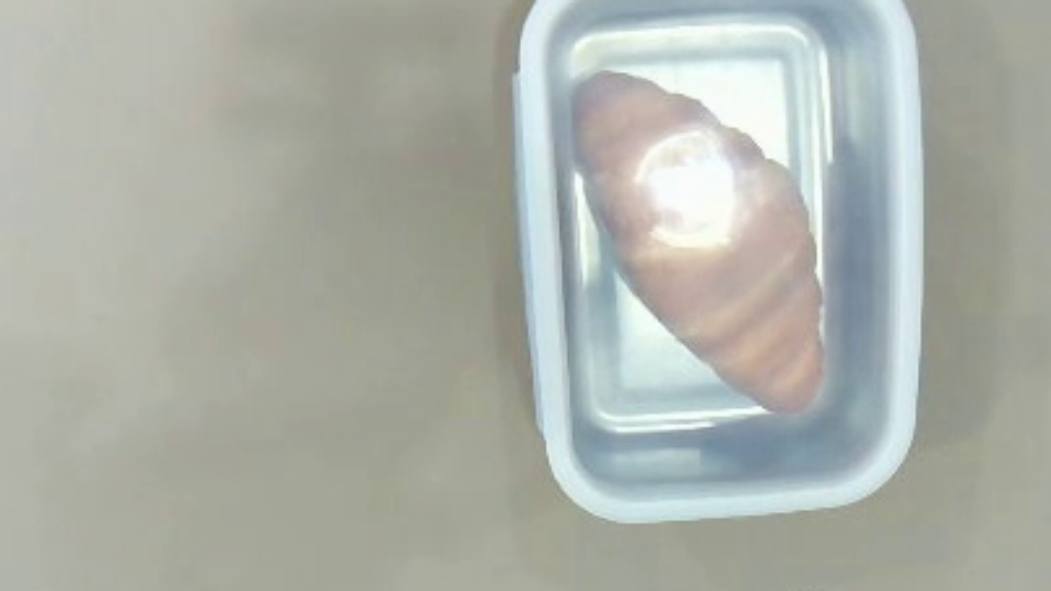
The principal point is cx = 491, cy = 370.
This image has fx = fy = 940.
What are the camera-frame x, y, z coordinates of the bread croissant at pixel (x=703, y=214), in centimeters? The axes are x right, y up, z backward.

(7.1, 5.2, -31.0)

